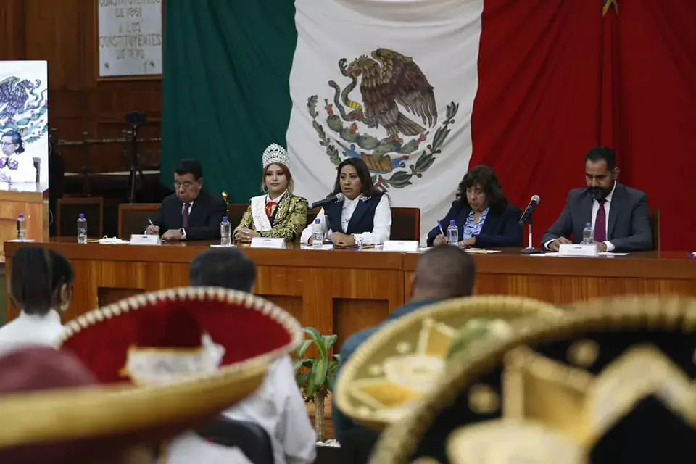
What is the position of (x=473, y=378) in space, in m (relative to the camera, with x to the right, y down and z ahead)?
(0.05, 0.06, 0.79)

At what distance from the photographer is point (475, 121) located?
38.1 ft

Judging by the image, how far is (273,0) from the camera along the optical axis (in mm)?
12539

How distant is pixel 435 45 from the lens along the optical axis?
11.8 meters

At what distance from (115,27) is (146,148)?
105cm

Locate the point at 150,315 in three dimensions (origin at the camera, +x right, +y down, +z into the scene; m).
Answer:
(-0.16, 0.07, 1.67)

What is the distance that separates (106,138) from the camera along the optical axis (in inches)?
666

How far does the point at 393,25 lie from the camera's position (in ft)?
39.1

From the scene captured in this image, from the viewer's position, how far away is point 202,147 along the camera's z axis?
12.9 meters

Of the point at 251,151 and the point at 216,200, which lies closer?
the point at 216,200

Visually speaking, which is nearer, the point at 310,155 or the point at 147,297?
the point at 147,297

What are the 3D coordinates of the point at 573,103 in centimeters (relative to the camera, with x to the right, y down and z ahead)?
(120, -68, 1102)

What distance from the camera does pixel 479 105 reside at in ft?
38.0

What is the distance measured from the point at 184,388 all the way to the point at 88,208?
42.0ft

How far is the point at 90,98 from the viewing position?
16953mm

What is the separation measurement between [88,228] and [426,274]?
398 inches

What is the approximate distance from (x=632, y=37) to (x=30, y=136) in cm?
318

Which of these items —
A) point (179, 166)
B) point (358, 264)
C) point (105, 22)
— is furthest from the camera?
point (105, 22)

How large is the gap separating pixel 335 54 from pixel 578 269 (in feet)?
16.2

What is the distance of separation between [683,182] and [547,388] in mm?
10151

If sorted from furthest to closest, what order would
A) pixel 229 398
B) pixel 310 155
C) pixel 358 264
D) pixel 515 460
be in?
pixel 310 155 → pixel 358 264 → pixel 229 398 → pixel 515 460

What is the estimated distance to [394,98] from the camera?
1223cm

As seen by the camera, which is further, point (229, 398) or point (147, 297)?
point (147, 297)
